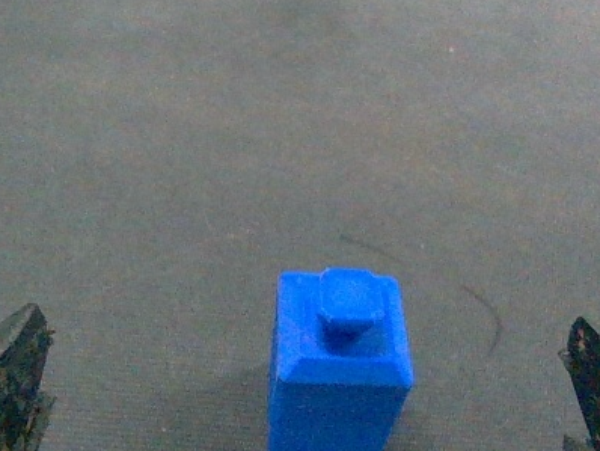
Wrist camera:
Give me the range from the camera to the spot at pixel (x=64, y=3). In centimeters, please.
52.2 cm.

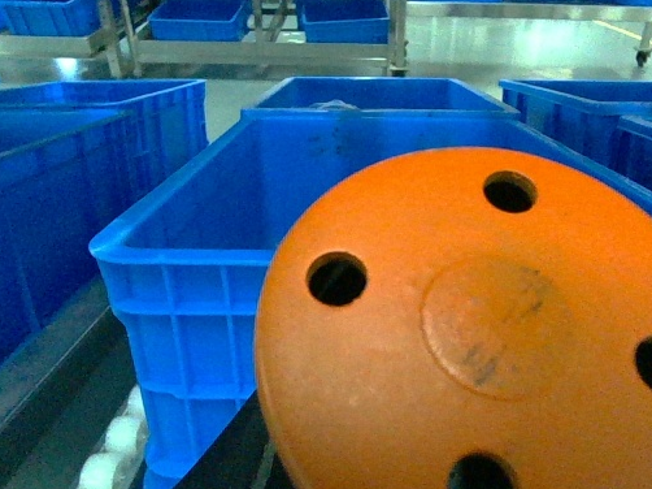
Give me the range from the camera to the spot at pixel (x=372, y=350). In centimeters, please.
7.0 cm.

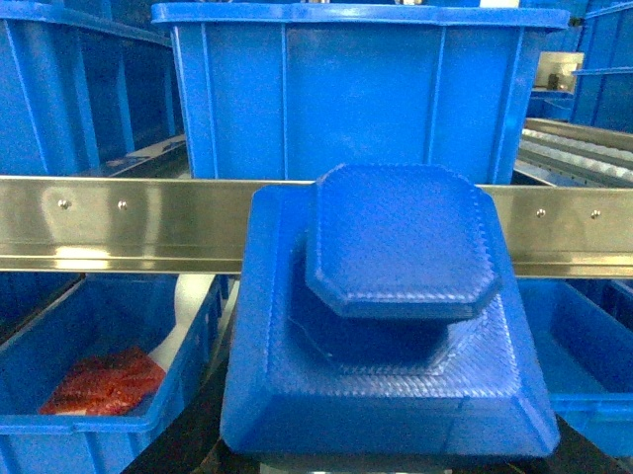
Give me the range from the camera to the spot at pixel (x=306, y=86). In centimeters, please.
34.4 cm.

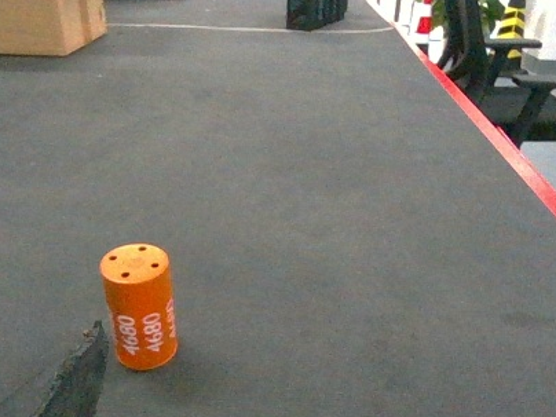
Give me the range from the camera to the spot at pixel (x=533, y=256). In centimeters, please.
54.0 cm.

